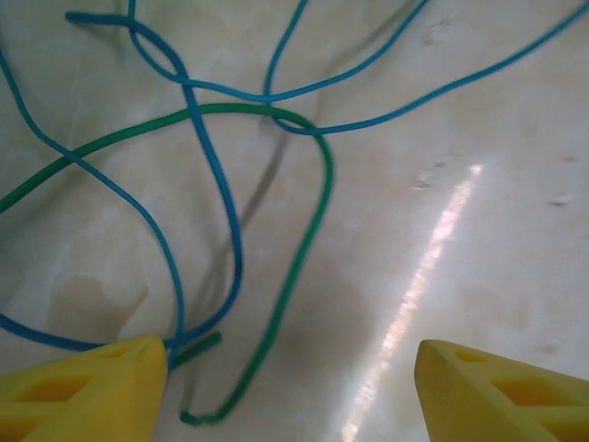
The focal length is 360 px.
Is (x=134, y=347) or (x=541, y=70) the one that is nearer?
(x=134, y=347)

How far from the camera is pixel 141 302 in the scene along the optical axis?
119mm

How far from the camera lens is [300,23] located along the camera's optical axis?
4.91 inches

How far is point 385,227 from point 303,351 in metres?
0.052

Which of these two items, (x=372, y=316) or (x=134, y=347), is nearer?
(x=134, y=347)

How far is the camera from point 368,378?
128 mm

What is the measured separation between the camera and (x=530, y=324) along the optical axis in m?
0.134

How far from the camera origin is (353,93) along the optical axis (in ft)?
0.416

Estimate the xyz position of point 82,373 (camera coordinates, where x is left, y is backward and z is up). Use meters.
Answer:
(0.041, -0.071, -0.030)

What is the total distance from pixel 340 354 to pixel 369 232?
4.4 cm

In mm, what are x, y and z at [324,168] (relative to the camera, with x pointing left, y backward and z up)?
(-12, -126, 19)

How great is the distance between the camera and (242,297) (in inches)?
4.84

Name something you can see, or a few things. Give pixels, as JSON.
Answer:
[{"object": "green cable", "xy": [299, 250]}]

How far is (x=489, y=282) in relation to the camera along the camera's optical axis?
5.21 inches

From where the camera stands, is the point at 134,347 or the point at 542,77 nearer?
the point at 134,347

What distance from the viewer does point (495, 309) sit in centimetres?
13.3

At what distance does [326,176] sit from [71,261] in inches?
3.51

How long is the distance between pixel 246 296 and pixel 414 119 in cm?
8.6
